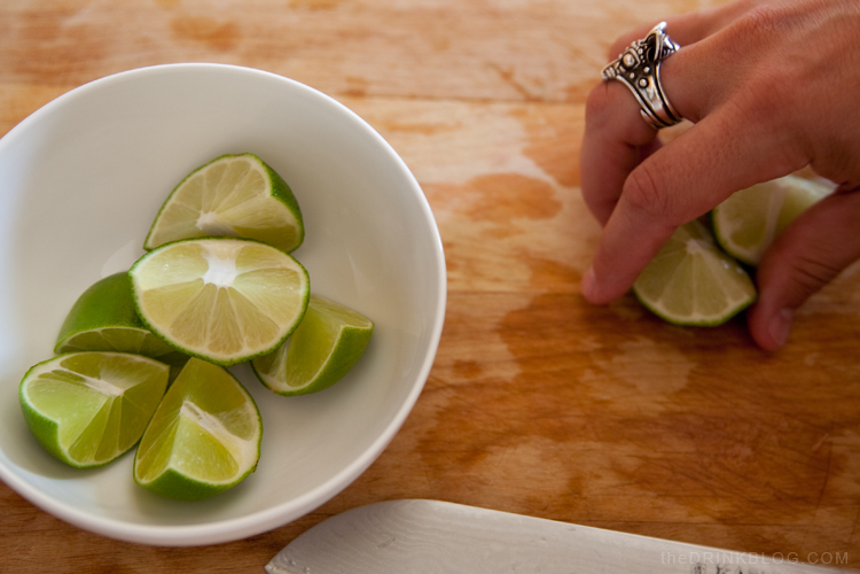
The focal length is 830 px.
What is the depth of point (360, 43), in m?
0.276
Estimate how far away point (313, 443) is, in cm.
21.7
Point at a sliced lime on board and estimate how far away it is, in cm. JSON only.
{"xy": [694, 280], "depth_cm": 24.9}
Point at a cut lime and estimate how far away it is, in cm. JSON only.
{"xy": [220, 297], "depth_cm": 21.8}
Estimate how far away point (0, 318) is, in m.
0.215
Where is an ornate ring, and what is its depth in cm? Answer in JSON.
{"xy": [647, 76], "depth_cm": 22.9}
